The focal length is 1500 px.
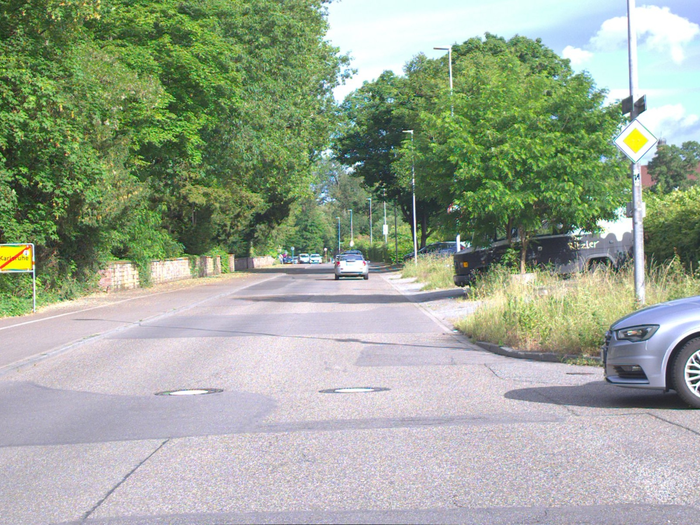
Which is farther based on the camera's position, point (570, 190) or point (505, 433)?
point (570, 190)

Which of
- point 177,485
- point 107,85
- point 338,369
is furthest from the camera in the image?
point 107,85

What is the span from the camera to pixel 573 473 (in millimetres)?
9255

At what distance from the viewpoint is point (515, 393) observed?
15132 millimetres

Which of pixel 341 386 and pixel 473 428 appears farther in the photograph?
pixel 341 386

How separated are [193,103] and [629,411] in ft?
143

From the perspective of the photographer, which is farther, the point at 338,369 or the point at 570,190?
the point at 570,190

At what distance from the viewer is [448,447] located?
34.9ft

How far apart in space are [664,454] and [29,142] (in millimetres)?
31845

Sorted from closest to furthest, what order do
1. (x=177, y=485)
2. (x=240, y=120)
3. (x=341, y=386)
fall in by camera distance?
1. (x=177, y=485)
2. (x=341, y=386)
3. (x=240, y=120)

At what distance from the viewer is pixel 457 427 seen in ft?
39.1

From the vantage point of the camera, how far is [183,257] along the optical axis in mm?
76453

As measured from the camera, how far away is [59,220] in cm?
4040

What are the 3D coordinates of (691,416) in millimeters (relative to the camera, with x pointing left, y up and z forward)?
(-2825, -1268, 12458)

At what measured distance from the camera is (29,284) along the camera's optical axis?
1697 inches

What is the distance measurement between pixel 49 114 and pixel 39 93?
241 inches

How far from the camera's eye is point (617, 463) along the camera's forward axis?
9.68 meters

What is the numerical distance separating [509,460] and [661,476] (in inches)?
45.0

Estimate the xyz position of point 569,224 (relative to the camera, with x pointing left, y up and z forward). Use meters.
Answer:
(-5.73, 0.98, 39.27)

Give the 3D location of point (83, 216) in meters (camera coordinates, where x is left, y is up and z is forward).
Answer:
(7.91, 1.35, 44.36)

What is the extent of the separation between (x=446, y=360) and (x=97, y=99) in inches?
924

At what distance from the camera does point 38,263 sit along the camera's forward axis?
124ft

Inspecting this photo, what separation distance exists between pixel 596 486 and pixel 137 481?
2915 millimetres
